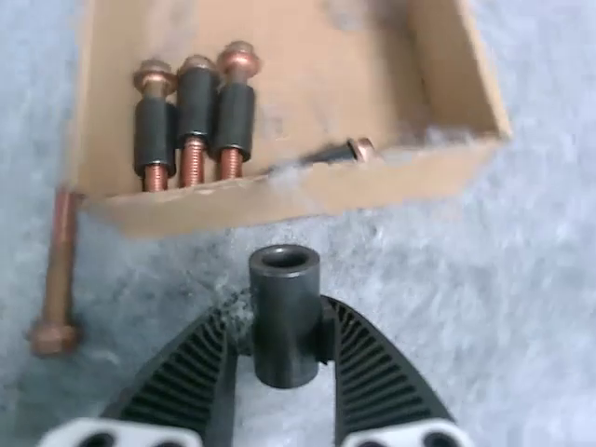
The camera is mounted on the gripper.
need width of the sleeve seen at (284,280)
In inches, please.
About 0.7 inches.
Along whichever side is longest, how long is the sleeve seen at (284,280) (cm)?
About 3.9 centimeters.
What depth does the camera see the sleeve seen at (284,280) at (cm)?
About 10.1 centimeters.
